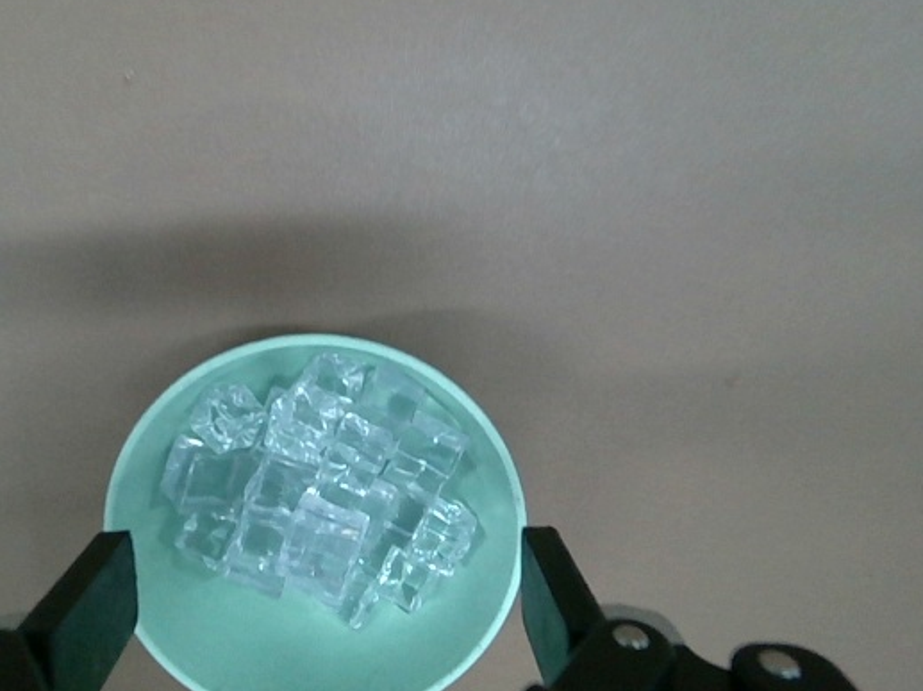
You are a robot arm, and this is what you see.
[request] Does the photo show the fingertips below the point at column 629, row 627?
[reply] no
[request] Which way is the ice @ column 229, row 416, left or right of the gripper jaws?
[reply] left
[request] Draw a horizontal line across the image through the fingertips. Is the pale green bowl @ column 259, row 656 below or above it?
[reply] below
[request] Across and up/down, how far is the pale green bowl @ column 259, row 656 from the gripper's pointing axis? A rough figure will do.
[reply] 29 mm to the left, 80 mm down
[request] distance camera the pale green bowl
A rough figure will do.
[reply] 247 mm
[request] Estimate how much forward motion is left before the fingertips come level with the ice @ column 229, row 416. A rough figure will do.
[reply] 69 mm
